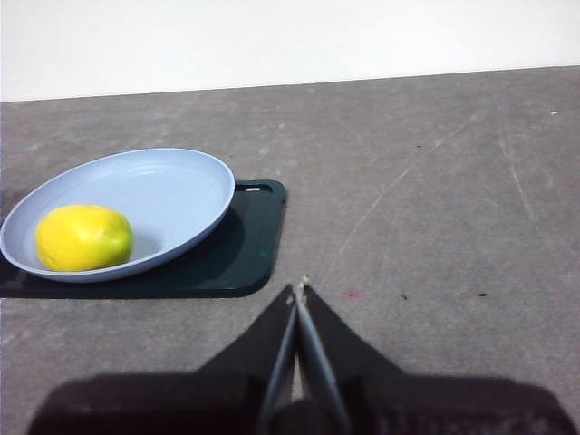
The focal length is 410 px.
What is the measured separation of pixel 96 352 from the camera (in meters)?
0.268

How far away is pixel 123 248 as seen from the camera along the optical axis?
29.7 cm

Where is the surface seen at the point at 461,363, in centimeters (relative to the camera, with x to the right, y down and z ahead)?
(9.6, 8.6, 23.9)

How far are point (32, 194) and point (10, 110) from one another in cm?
45.9

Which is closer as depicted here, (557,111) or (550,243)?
(550,243)

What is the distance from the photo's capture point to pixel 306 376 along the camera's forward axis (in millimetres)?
110

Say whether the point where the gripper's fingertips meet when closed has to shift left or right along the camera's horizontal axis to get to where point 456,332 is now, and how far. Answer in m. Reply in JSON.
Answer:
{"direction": "right", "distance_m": 0.099}

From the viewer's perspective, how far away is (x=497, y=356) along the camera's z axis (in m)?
0.241

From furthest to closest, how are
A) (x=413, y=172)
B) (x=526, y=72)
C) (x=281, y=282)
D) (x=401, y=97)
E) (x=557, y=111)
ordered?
1. (x=526, y=72)
2. (x=401, y=97)
3. (x=557, y=111)
4. (x=413, y=172)
5. (x=281, y=282)

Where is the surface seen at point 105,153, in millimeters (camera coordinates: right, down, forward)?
(-248, -81, 532)

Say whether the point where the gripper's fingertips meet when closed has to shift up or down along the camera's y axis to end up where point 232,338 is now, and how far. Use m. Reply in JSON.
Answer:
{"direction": "down", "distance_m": 0.051}

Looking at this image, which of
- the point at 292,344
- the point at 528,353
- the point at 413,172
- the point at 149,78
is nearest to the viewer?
the point at 292,344

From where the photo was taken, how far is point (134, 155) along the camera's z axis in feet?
1.426

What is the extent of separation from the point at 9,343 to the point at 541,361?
34.0cm

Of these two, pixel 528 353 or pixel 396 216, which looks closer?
pixel 528 353

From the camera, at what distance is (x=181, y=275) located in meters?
0.314

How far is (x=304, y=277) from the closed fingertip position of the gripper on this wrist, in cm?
18.6

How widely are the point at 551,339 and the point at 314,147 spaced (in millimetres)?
325

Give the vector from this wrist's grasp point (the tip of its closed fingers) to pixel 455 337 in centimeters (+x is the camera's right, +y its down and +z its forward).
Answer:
(9.7, 4.6, 13.2)

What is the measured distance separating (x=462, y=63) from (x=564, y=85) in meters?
0.156

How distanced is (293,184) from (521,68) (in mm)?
505

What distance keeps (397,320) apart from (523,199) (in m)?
0.190

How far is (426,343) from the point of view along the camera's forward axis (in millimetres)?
253

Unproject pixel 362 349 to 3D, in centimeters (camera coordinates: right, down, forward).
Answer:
(1.4, 2.9, 8.9)

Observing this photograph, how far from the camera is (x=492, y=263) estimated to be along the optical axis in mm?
306

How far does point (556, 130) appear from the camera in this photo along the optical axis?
1.570 feet

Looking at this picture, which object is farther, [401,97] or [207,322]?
[401,97]
